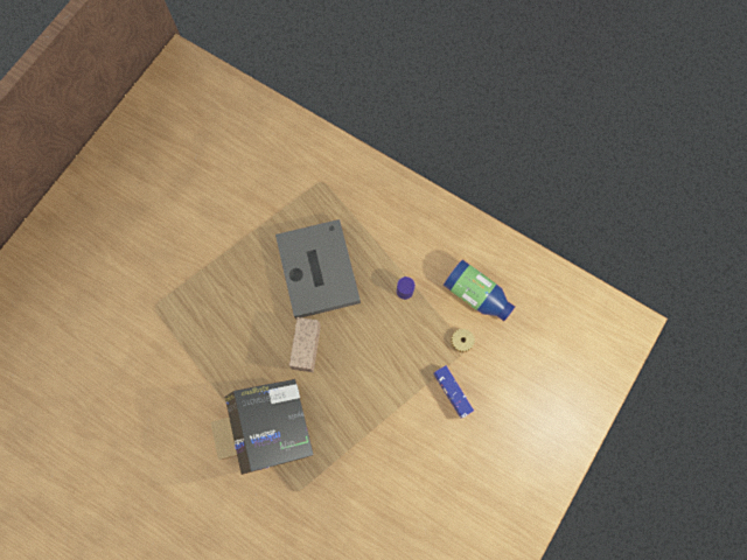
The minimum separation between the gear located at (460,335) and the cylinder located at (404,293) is 8.7 centimeters.
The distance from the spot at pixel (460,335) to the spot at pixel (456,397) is 9.6 centimeters.
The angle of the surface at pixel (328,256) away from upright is 90 deg.
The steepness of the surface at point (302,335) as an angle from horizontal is 0 deg.
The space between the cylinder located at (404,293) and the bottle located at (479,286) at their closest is 4.4 centimeters.
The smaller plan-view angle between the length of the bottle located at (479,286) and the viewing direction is 54 deg.
